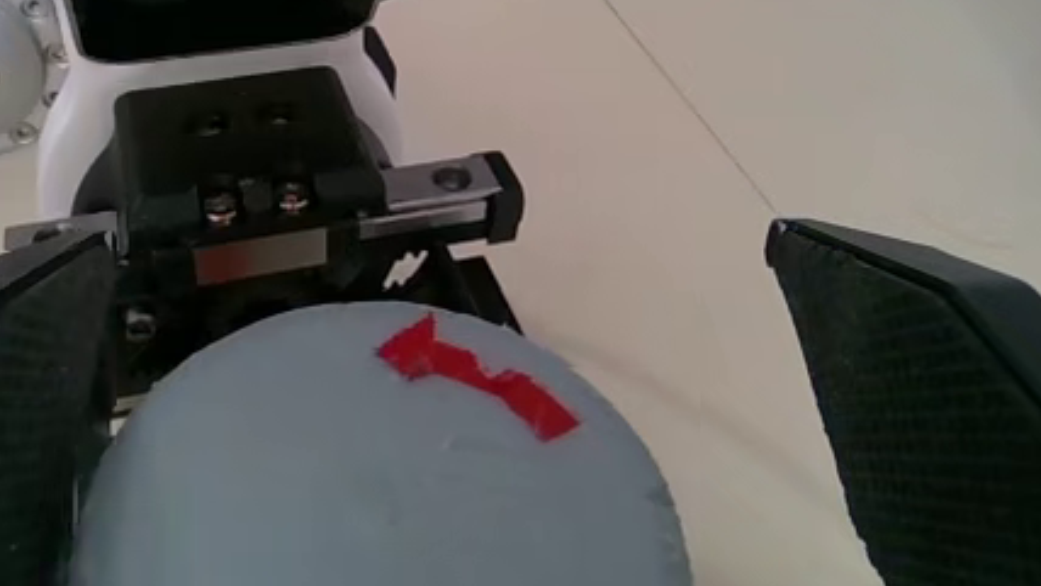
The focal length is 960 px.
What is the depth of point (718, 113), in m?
0.417
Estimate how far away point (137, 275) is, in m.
0.130
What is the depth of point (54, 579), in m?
0.082
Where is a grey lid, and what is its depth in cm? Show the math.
Location: (336, 560)
Edges: (81, 528), (679, 528)
Span in the image = 679 - 81 = 598 px
Real span ≈ 4.8 cm
Depth = focal length × real span / span in the image = 960 × 4.8 / 598 = 7.7 cm
